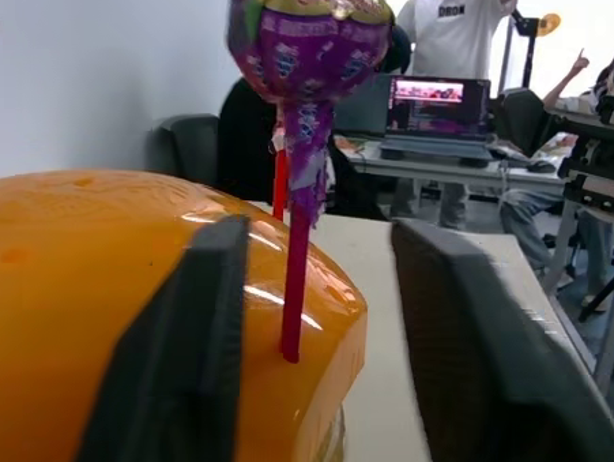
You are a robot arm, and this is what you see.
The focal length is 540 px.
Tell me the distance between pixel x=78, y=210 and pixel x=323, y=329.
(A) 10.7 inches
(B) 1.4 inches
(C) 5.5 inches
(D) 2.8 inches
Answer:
(D) 2.8 inches
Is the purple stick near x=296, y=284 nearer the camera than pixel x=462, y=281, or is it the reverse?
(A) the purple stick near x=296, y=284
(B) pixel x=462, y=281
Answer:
(B) pixel x=462, y=281
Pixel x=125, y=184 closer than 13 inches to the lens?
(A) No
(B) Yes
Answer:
(B) Yes
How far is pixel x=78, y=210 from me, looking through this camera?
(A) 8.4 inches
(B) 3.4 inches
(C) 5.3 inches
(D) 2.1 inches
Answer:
(C) 5.3 inches
